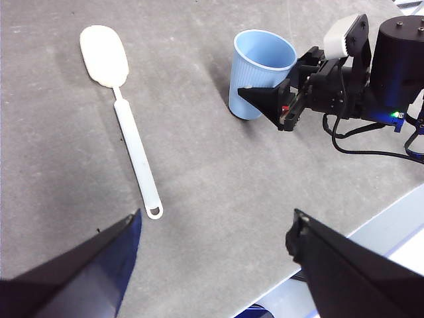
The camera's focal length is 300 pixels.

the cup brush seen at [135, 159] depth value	37.3cm
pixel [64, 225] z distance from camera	33.0cm
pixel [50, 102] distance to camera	39.7cm
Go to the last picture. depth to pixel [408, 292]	6.5cm
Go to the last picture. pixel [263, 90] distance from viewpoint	39.1cm
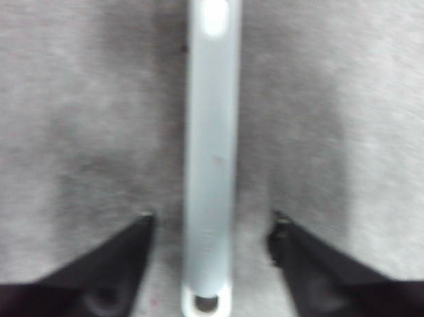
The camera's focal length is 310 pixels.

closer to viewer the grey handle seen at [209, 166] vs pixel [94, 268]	pixel [94, 268]
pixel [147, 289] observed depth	13.4cm
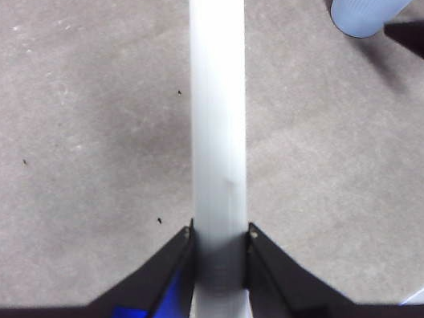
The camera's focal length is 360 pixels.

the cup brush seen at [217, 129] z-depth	11.5cm
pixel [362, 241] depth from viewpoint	31.1cm
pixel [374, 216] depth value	31.9cm
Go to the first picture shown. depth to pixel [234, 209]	39.8cm
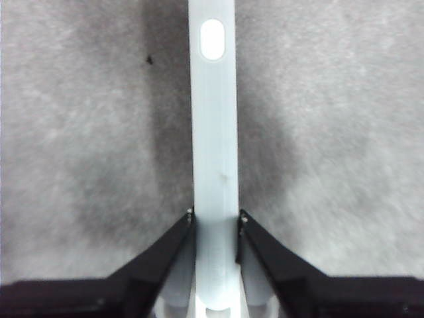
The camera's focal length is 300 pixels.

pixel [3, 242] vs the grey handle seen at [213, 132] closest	the grey handle seen at [213, 132]
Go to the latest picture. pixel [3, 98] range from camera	13.9cm
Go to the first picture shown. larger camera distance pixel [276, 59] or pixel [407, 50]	pixel [276, 59]
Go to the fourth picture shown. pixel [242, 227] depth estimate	11.2cm
